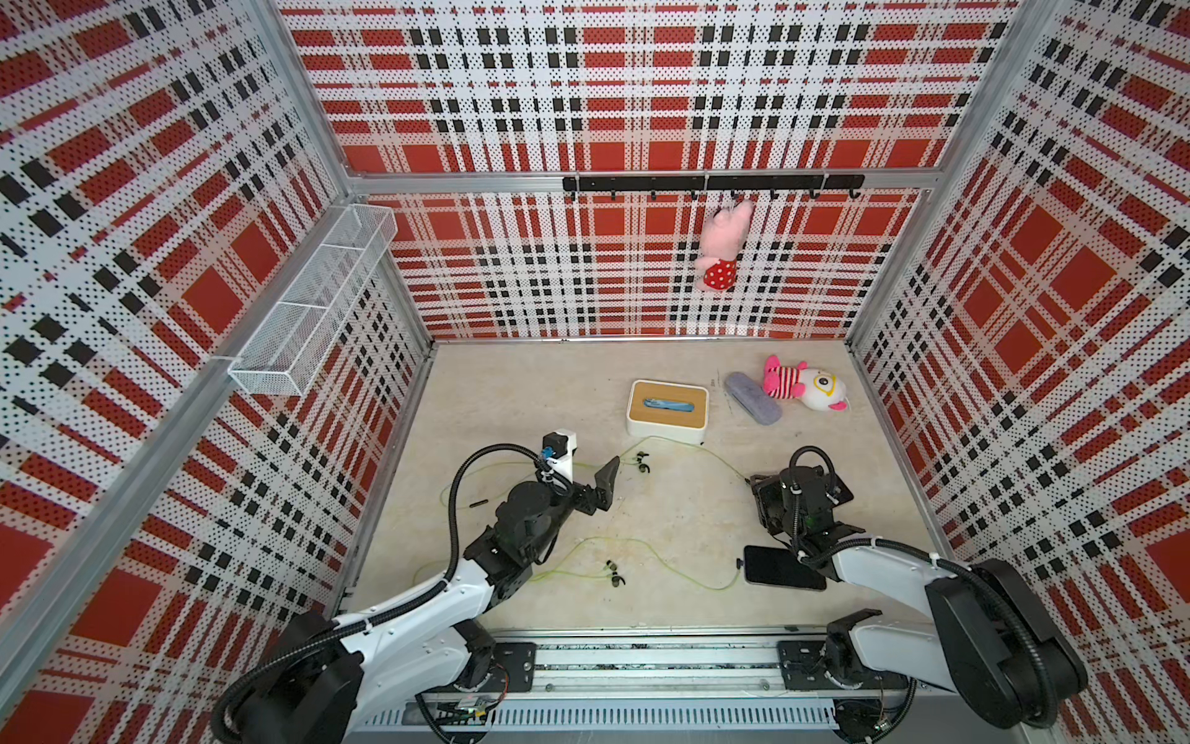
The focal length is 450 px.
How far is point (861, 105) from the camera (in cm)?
82.0
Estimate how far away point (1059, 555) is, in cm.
69.7
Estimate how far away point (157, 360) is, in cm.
55.5
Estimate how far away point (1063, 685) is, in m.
0.414
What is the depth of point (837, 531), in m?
0.677
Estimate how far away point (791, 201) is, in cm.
97.6
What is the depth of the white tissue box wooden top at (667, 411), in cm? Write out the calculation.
Edges: (626, 405), (708, 417)
Physical size ≈ 18.6 cm
Size in pixels = √((708 − 626)² + (417 − 405)²) = 83 px
Distance = focal length × physical size / size in pixels = 450 × 18.6 / 83 = 100.8 cm
